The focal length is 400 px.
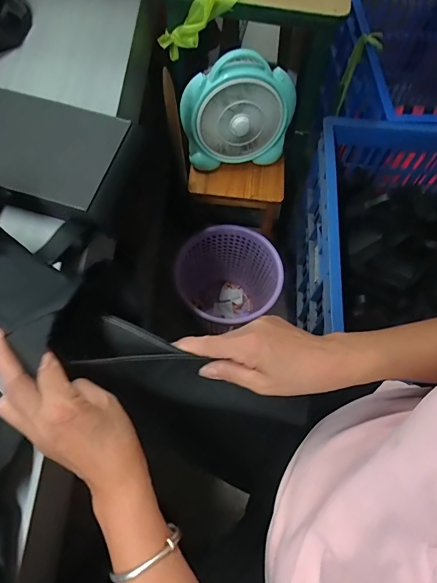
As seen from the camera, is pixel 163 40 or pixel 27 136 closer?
pixel 27 136

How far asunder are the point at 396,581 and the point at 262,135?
2.757ft

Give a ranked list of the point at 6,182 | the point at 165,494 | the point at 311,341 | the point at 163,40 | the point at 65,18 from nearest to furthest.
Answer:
the point at 311,341
the point at 6,182
the point at 165,494
the point at 65,18
the point at 163,40

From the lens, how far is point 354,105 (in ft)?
3.763

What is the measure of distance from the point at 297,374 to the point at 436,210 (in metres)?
0.875

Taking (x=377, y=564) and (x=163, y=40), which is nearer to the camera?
(x=377, y=564)

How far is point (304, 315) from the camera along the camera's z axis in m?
1.045

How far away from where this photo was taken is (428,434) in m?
0.270

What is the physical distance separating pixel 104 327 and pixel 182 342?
0.294 ft

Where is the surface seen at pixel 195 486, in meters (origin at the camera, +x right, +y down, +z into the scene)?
(-0.032, 0.276, 0.561)

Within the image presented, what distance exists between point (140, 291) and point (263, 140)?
44.3cm

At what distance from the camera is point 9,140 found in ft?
1.705

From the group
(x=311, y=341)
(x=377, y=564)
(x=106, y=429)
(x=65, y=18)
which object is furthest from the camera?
(x=65, y=18)

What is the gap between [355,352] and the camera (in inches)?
14.04

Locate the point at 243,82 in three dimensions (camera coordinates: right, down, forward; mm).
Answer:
(50, -423, 803)

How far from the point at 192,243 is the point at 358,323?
46.2cm

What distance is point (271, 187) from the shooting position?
0.920m

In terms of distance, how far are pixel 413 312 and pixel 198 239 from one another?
55.2 cm

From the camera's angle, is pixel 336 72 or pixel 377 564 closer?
pixel 377 564

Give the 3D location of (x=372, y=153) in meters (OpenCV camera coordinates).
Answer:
(0.389, -0.348, 1.001)

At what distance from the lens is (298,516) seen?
1.278 ft

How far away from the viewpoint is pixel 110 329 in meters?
0.410

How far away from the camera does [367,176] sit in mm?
1051
